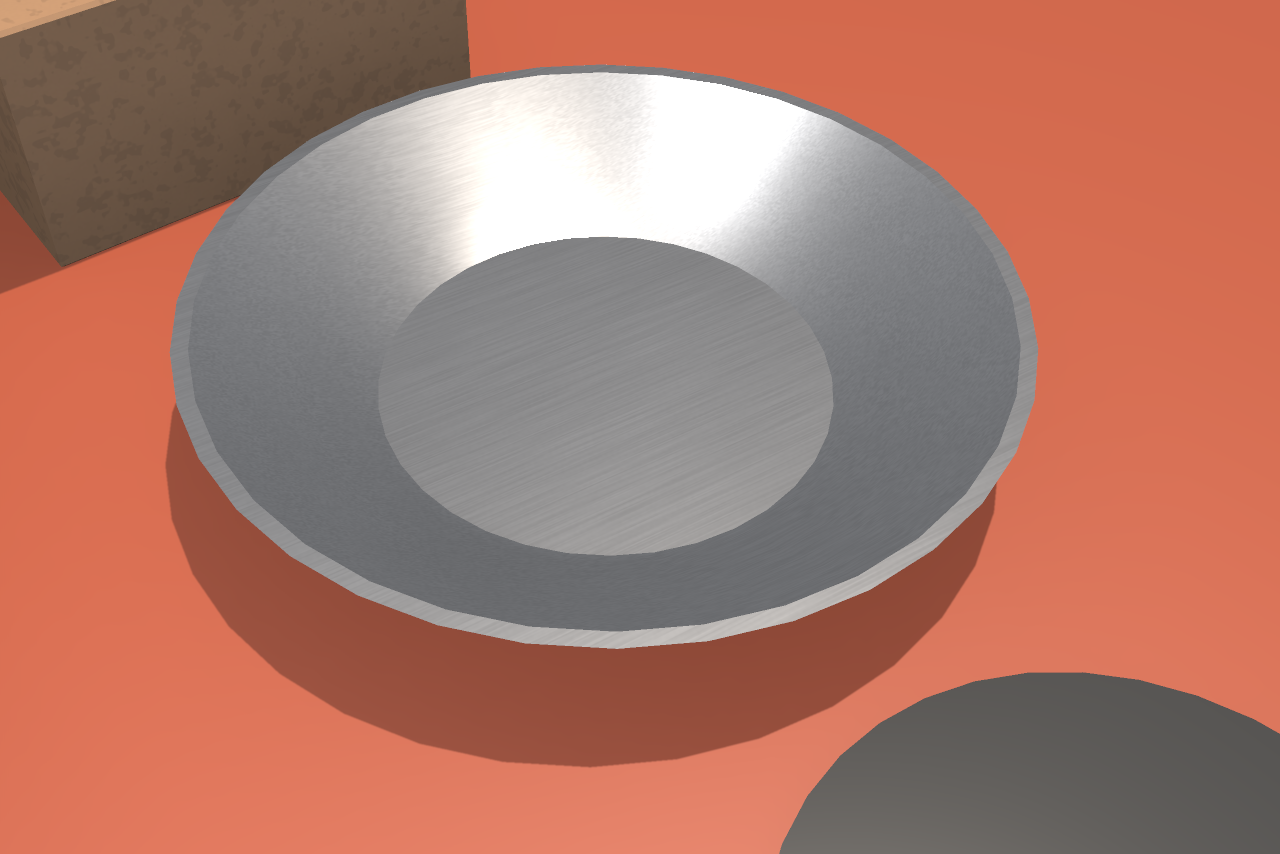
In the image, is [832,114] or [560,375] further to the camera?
[832,114]

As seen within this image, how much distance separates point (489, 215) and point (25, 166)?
0.09 m

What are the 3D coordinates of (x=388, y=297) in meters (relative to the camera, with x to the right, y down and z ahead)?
(-0.049, -0.025, 0.294)

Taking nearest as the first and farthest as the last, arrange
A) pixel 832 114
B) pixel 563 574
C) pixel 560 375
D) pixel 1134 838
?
pixel 1134 838
pixel 563 574
pixel 560 375
pixel 832 114

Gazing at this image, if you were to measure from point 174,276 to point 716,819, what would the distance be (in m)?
0.16

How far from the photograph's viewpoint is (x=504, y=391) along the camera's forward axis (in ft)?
0.92

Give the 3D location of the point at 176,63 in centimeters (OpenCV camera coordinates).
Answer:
(-9.0, -7.1, 29.6)

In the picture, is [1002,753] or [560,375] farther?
[560,375]

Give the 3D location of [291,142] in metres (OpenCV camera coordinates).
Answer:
(-0.074, -0.061, 0.325)

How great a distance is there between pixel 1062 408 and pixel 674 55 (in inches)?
5.45

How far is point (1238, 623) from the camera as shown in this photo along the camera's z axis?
0.827 ft

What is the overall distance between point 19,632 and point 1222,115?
28.2 centimetres

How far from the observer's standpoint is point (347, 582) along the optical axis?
0.734 ft

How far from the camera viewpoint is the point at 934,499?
24.2 centimetres

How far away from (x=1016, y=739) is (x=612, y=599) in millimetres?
65

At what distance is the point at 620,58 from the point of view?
0.37 metres

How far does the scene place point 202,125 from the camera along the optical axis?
0.31 meters

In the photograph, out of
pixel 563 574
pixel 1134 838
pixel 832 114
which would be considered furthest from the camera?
pixel 832 114

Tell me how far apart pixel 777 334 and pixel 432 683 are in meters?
0.10

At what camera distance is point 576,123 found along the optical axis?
31.7 cm

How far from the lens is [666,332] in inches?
11.51

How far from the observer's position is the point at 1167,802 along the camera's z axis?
0.734ft
